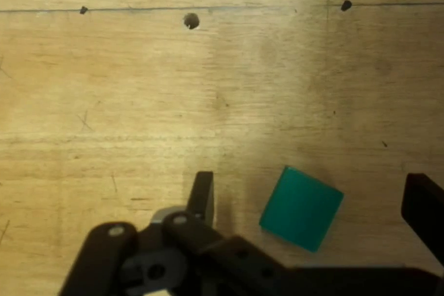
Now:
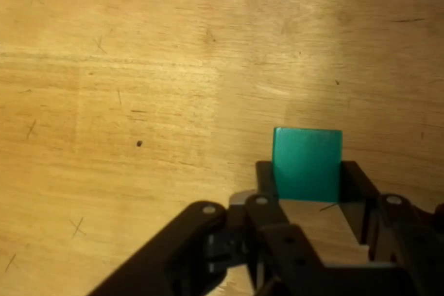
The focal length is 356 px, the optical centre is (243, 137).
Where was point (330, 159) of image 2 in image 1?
moved
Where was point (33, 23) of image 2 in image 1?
[0, 102]
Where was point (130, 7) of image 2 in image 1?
[121, 73]
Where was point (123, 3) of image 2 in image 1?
[111, 69]
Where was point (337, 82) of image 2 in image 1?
[384, 144]
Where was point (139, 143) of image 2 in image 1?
hidden
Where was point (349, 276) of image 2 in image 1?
on the gripper
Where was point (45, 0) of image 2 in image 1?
[14, 73]
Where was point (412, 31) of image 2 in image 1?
out of view
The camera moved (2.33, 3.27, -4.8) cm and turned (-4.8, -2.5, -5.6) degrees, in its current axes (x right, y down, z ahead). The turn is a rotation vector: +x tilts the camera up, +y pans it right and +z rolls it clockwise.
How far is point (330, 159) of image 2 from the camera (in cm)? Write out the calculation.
Same point in image 1: it moved, so can't triangulate
Estimated depth: about 16.6 cm
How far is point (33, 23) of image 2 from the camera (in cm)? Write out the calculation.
Same point in image 1: (0, 102)
Lens distortion: small
Without the rotation = (0, 102) rotated by (4.8, 2.5, 5.6) degrees = (25, 50)
Disparity in y = 50 - 23 = 27 px
Pixels from centre = 50 - 137 = -87 px
Depth = (focal length * move down - pixels from centre * move ahead) / disparity = (356 * 3.27 - (-87) * (-4.8)) / 27 = (1164.12 - 417.6) / 27 = 746.52 / 27 = 27.6 cm
